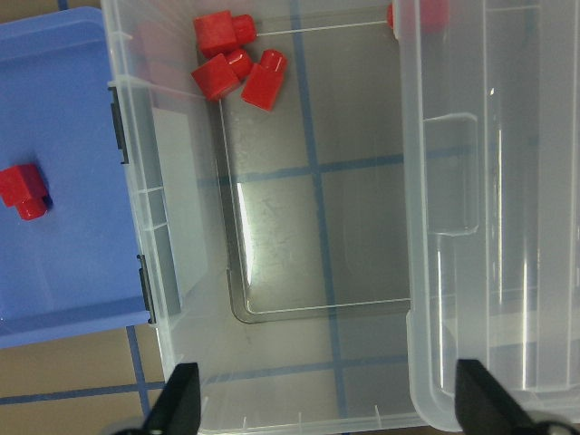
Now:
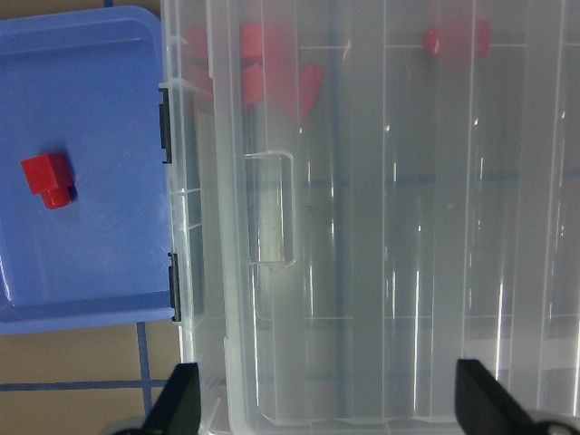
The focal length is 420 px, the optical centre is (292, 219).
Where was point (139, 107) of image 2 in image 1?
[105, 109]
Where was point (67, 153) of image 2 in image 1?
[39, 163]
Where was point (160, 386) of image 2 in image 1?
[157, 388]
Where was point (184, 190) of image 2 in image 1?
[144, 190]
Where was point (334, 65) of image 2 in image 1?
[299, 48]
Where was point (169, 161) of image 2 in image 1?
[127, 161]
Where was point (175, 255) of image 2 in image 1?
[143, 256]
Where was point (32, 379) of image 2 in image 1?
[29, 391]
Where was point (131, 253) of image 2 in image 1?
[114, 257]
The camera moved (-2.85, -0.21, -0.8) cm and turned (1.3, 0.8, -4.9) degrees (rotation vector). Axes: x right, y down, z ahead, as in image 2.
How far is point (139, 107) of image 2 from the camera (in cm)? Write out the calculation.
Same point in image 1: (105, 109)
Lens distortion: small
Corrected for the turn = (105, 109) rotated by (-1.3, -0.8, 4.9) degrees = (109, 103)
Disparity in x = 109 - 139 = -30 px
Pixels from centre = 109 - 292 = -183 px
Depth = (focal length · move right - pixels from centre · move ahead) / disparity = (420 · (-2.85) - (-183) · (-0.8)) / (-30) = (-1197 - 146.4) / (-30) = -1343.4 / (-30) = 44.8 cm
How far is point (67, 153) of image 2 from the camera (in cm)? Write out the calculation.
Same point in image 1: (39, 163)
Lens distortion: small
Corrected for the turn = (39, 163) rotated by (-1.3, -0.8, 4.9) degrees = (37, 150)
Disparity in x = 37 - 67 = -30 px
Pixels from centre = 37 - 292 = -255 px
Depth = (focal length · move right - pixels from centre · move ahead) / disparity = (420 · (-2.85) - (-255) · (-0.8)) / (-30) = (-1197 - 204) / (-30) = -1401 / (-30) = 46.7 cm
